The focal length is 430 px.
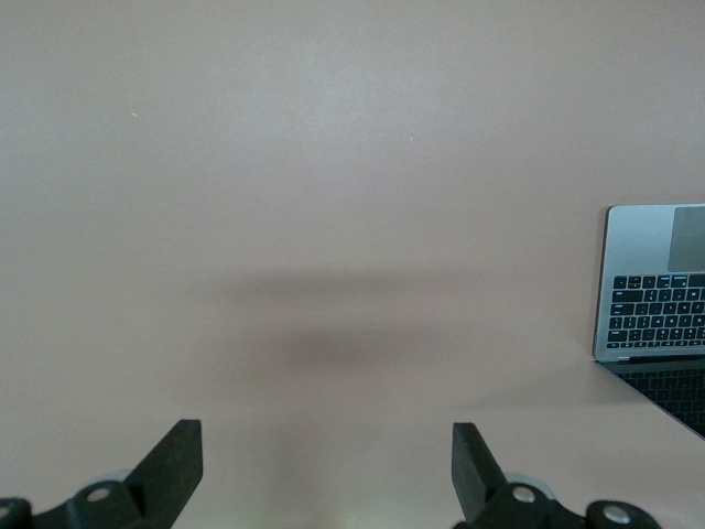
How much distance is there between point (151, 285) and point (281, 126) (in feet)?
0.850

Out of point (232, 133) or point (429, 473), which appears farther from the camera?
point (429, 473)

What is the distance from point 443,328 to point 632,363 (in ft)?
0.874

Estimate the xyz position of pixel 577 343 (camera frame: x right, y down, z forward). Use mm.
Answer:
(300, 100, 573)

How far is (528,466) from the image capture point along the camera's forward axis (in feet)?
1.999

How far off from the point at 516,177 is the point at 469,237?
91 mm

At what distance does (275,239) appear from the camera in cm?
53.2

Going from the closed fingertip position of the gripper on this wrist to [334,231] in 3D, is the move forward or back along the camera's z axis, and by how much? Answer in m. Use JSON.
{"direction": "forward", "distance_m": 0.368}

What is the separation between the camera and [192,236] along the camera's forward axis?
529 mm

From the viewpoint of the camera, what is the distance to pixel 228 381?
0.570 meters

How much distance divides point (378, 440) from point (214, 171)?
418 millimetres

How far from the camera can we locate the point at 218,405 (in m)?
0.577

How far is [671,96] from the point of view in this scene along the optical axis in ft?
1.672

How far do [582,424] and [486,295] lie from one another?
242 millimetres

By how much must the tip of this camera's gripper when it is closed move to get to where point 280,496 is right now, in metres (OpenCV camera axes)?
(-0.098, 0.264, 0.445)

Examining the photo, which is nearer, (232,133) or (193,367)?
(232,133)

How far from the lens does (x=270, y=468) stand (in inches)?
23.60

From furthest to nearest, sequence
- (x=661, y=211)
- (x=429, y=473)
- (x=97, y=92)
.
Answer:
(x=429, y=473) > (x=661, y=211) > (x=97, y=92)

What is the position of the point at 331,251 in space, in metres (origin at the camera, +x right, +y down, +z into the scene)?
(-0.031, -0.022, 0.537)

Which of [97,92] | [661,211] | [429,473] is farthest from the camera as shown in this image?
[429,473]

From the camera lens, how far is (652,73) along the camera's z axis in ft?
1.652

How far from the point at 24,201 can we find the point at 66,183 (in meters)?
0.057

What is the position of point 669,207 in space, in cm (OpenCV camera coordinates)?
(39.5, -7.8, 53.3)

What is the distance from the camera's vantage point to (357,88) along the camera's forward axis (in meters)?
0.498

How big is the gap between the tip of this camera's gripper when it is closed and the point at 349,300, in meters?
0.388

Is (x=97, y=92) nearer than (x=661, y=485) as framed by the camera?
Yes

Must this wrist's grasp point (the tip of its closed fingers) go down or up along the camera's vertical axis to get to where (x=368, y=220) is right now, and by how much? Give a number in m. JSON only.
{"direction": "up", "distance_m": 0.122}
